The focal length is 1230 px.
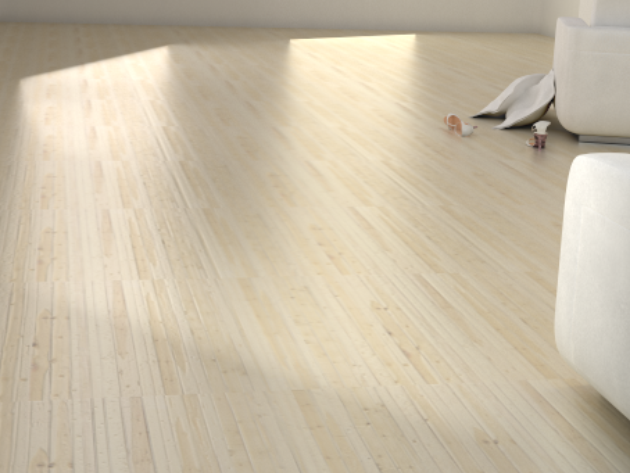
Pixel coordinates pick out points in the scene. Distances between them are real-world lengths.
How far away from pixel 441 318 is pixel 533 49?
7986 millimetres

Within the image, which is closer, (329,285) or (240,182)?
(329,285)

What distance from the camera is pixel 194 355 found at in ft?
9.77

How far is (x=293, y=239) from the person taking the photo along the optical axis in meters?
4.10

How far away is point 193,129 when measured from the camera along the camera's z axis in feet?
20.1

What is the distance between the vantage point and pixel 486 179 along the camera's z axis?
5.19 m

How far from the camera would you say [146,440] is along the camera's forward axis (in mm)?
2490

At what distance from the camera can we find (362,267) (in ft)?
12.5

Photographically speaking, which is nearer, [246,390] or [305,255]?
[246,390]

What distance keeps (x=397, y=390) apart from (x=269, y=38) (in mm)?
8462

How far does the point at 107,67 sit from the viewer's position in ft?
27.8

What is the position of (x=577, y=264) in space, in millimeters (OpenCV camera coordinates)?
(576, 61, 2688)

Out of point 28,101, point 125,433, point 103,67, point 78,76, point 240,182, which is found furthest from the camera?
point 103,67

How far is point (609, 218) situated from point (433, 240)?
5.36 feet

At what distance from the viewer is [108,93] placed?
7.23 metres

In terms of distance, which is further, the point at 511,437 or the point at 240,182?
the point at 240,182

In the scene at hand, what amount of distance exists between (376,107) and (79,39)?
13.0 ft

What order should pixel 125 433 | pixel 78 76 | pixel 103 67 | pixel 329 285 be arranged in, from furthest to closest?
pixel 103 67
pixel 78 76
pixel 329 285
pixel 125 433

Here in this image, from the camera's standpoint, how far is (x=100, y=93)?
722cm

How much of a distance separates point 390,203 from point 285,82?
138 inches

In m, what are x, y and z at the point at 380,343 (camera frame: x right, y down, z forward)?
(0.17, 0.27, 3.11)

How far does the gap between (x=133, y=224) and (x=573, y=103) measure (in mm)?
2719

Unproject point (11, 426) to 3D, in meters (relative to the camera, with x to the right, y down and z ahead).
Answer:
(-0.62, 0.39, 2.53)
